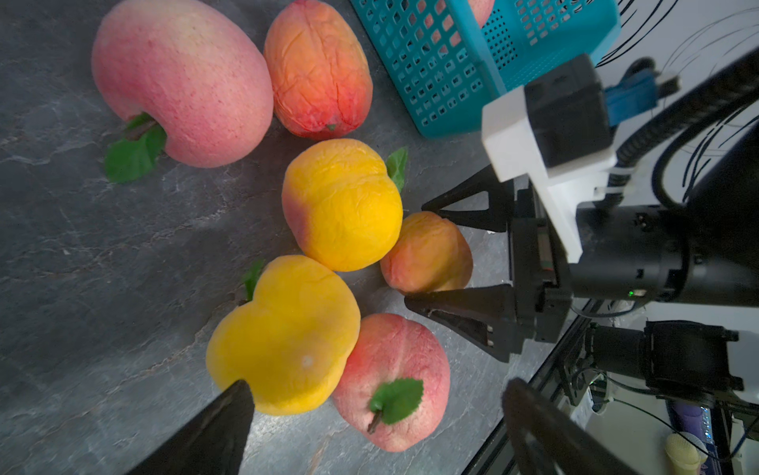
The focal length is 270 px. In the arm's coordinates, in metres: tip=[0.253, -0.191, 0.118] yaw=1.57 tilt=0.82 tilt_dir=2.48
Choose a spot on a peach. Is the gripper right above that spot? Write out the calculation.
Peach: at (178, 66)
Where the gripper would land: (330, 361)
Gap right in the picture ≈ -0.071 m
Gap up in the picture ≈ 0.118 m
Picture right, in the arm's axes = (cos(yaw), sin(yaw)) = (cos(1.57), sin(1.57)) = (0.001, 1.000)
Picture up, in the arm's axes = (-sin(yaw), cos(yaw)) = (-1.000, 0.001)
Move = gap right × picture right + gap up × picture up = -0.071 × (0.001, 1.000) + 0.118 × (-1.000, 0.001) = (-0.118, -0.071) m
New position = tip + move = (0.253, -0.191) + (-0.118, -0.071) = (0.135, -0.262) m
Length of the move = √((-0.118)² + (-0.071)²) = 0.138 m
Lined up (within 0.02 m)? 0.138 ≥ 0.02, so no
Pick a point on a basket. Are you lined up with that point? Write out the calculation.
Basket: at (454, 65)
Where the gripper would land: (330, 361)
Gap right in the picture ≈ 0.085 m
Gap up in the picture ≈ 0.181 m
Picture right, in the arm's axes = (cos(yaw), sin(yaw)) = (cos(1.57), sin(1.57)) = (0.001, 1.000)
Picture up, in the arm's axes = (-sin(yaw), cos(yaw)) = (-1.000, 0.001)
Move = gap right × picture right + gap up × picture up = 0.085 × (0.001, 1.000) + 0.181 × (-1.000, 0.001) = (-0.181, 0.085) m
New position = tip + move = (0.253, -0.191) + (-0.181, 0.085) = (0.072, -0.106) m
Length of the move = √((-0.181)² + 0.085²) = 0.200 m
Lined up (within 0.02 m)? 0.200 ≥ 0.02, so no
